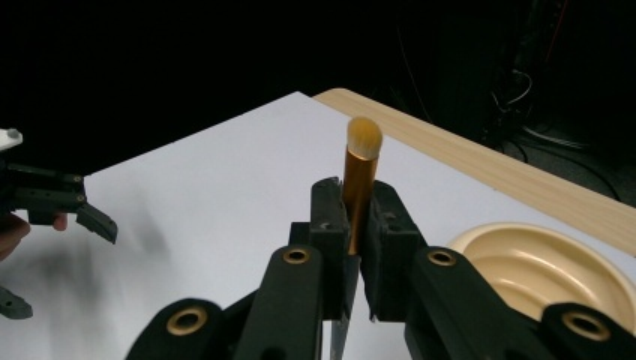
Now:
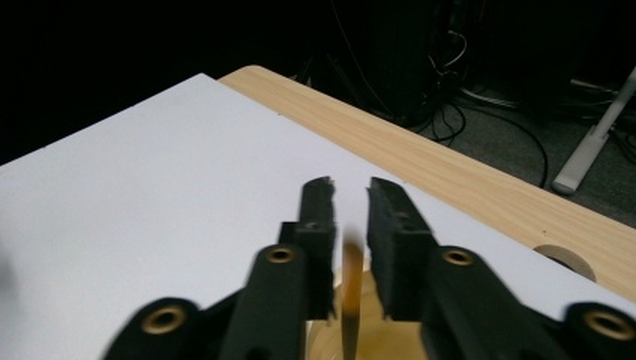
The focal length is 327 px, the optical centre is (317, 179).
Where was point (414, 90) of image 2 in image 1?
[475, 125]
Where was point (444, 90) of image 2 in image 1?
[506, 127]
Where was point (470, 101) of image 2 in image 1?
[532, 140]
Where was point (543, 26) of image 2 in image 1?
[619, 67]
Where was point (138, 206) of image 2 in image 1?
[256, 191]
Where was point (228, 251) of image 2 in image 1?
hidden
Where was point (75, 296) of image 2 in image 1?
[213, 253]
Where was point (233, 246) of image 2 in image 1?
hidden
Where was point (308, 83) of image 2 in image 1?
hidden
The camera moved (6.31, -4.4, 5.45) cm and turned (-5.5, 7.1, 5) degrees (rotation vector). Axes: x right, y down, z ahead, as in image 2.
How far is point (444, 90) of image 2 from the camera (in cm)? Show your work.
In image 1: (506, 127)
Lens distortion: small
Without the rotation = (506, 127) rotated by (5.5, -7.1, -5) degrees = (452, 84)
Shift in x = 452 - 444 = 8 px, too small to triangulate
Depth ≈ 148.8 cm
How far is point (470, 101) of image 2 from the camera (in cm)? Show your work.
In image 1: (532, 140)
Lens distortion: small
Without the rotation = (532, 140) rotated by (5.5, -7.1, -5) degrees = (476, 95)
Shift in x = 476 - 470 = 6 px, too small to triangulate
Depth ≈ 160.3 cm
